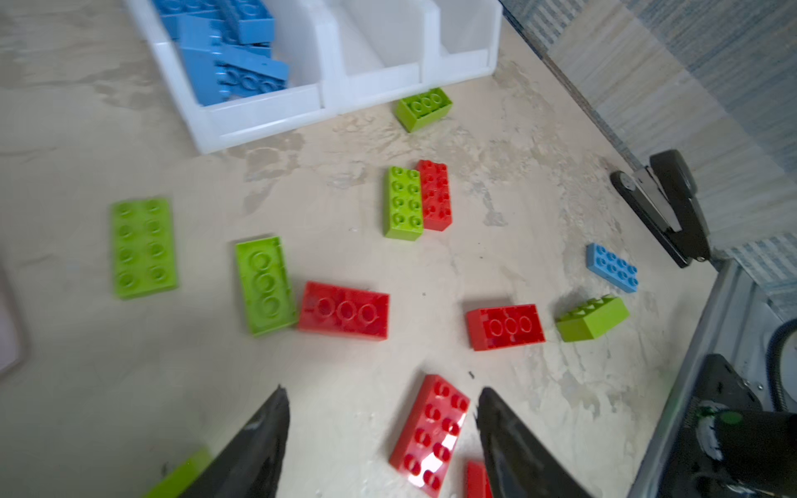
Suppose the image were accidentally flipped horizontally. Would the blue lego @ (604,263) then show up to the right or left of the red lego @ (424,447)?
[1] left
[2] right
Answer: 1
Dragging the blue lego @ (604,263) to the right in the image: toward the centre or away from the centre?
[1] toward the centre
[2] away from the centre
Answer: 2
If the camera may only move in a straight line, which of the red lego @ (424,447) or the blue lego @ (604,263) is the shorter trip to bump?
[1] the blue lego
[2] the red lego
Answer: 2
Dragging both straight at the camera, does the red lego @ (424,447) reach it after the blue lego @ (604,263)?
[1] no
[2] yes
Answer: 1
